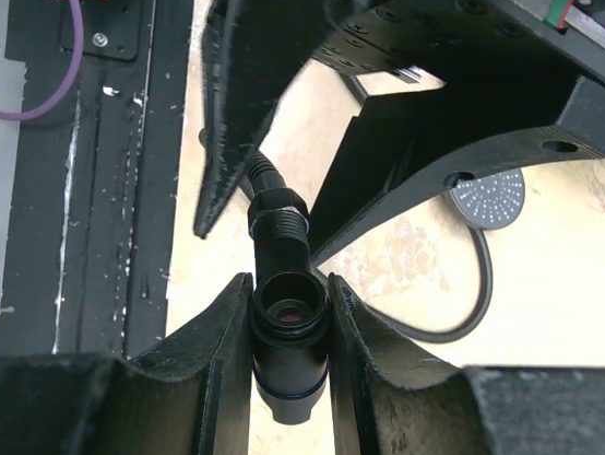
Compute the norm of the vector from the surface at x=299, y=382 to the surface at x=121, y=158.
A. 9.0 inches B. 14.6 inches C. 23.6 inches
B
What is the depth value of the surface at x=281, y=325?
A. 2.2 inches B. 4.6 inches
B
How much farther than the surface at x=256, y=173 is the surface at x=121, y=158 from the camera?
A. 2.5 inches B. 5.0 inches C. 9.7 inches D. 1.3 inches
C
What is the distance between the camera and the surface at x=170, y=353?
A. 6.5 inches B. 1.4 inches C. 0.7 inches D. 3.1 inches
D
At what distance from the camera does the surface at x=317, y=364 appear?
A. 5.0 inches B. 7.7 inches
A
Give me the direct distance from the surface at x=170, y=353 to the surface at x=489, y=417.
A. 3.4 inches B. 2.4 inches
B
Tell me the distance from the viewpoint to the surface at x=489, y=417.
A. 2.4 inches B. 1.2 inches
B
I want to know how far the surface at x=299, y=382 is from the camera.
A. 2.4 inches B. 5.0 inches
B
